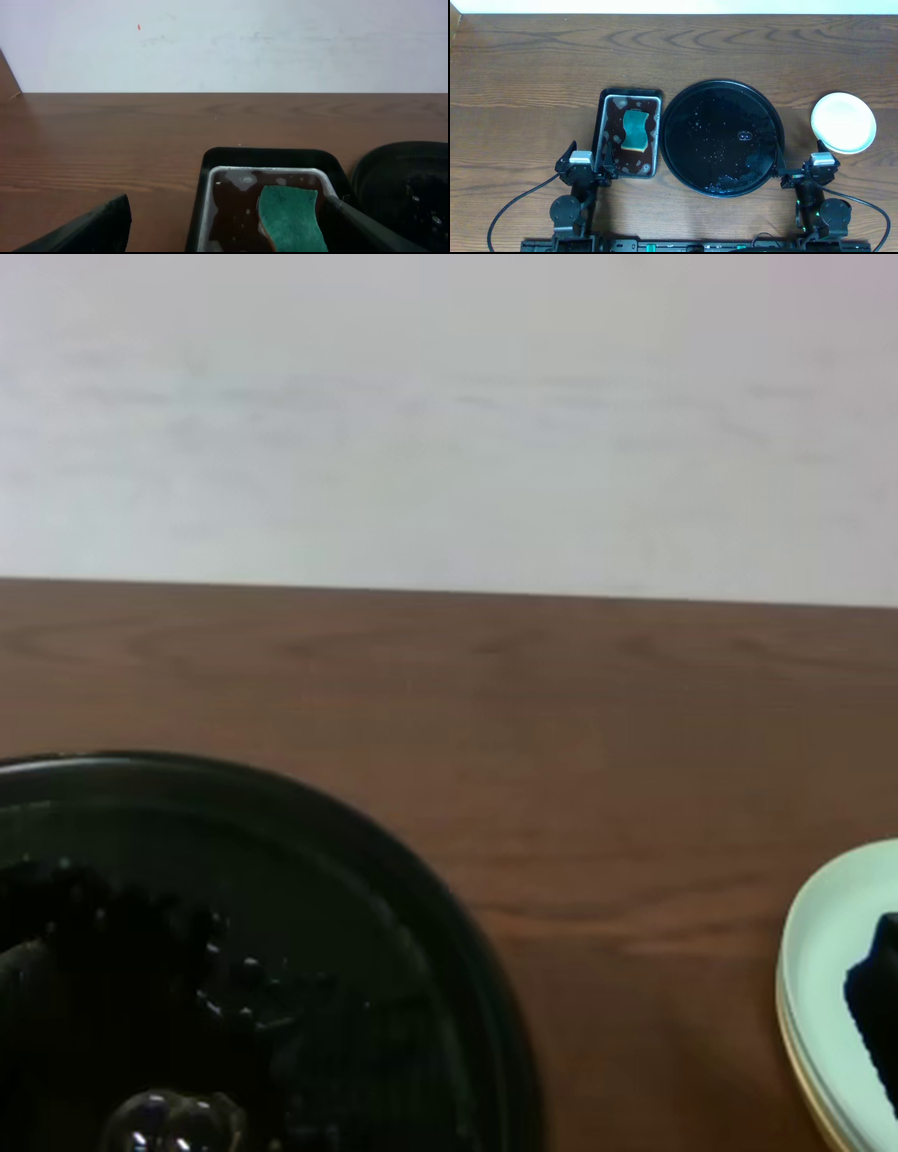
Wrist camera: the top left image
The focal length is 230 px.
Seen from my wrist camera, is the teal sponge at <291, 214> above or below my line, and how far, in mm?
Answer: 123 mm down
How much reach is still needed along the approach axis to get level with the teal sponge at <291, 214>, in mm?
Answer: 109 mm
